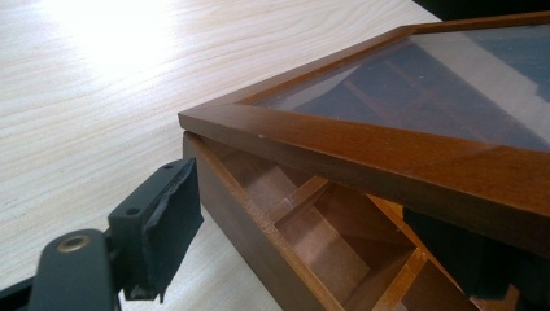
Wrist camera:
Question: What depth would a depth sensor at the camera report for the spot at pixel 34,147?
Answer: Looks like 18.0 cm.

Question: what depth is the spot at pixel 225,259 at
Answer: Roughly 17.2 cm.

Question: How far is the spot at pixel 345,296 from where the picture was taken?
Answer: 17.7 cm, roughly.

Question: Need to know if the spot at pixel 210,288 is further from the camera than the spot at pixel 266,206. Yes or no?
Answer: No.

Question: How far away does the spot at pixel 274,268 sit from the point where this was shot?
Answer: The spot at pixel 274,268 sits about 14.3 cm away.

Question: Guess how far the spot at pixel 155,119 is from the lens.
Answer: Depth: 21.6 cm.

